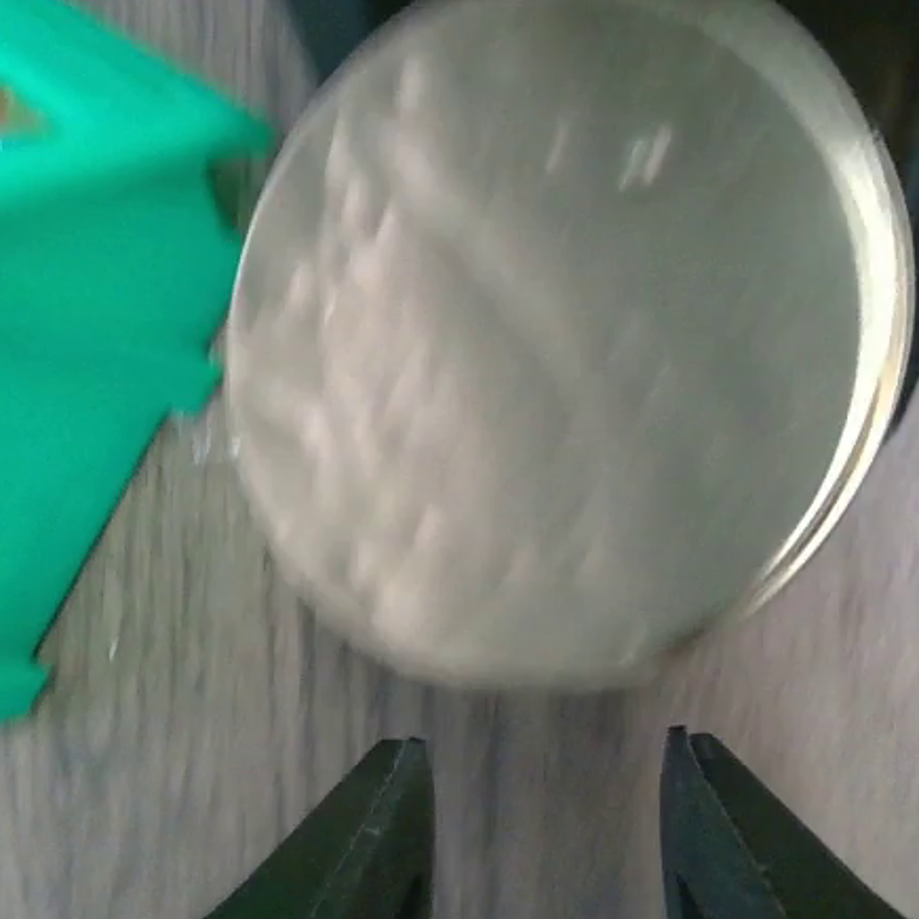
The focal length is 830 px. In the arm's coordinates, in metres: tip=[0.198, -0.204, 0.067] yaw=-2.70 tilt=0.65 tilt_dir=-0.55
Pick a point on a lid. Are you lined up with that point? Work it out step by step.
Lid: at (557, 331)
Where the gripper would land if it went straight down: (674, 704)
Offset right in the image ≈ 0.005 m (as if seen from straight overhead; perspective puts the point's pixel left of the landing spot)
Offset up in the image ≈ 0.051 m
Image right, in the arm's axes = (cos(yaw), sin(yaw)) = (cos(-2.70), sin(-2.70)) = (-0.904, -0.427)
Image up, in the arm's axes = (-sin(yaw), cos(yaw)) = (0.427, -0.904)
Move = offset right * image right + offset up * image up = 0.005 * (-0.904, -0.427) + 0.051 * (0.427, -0.904) = (0.017, -0.048) m
Target = tip + move = (0.198, -0.204) + (0.017, -0.048) = (0.215, -0.252) m
Distance to move = sqrt(0.017^2 + (-0.048)^2) = 0.051 m
Lined up (within 0.02 m)? 0.051 >= 0.02, so no
